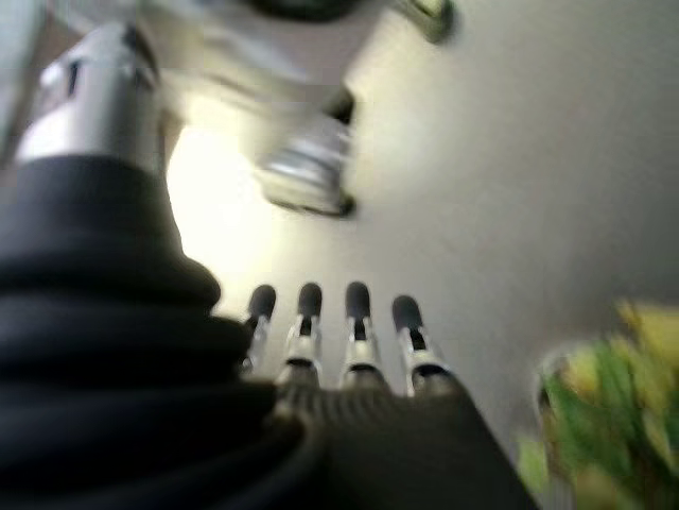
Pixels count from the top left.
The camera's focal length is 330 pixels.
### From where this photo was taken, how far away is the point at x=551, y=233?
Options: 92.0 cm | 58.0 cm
58.0 cm

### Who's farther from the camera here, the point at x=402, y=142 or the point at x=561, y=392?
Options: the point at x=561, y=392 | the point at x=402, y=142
the point at x=402, y=142

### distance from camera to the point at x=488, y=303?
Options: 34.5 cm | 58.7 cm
58.7 cm

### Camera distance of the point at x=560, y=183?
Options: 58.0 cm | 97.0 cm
58.0 cm

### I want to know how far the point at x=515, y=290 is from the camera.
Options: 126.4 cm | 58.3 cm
58.3 cm

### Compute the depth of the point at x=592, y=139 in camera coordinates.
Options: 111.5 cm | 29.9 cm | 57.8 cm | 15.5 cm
57.8 cm

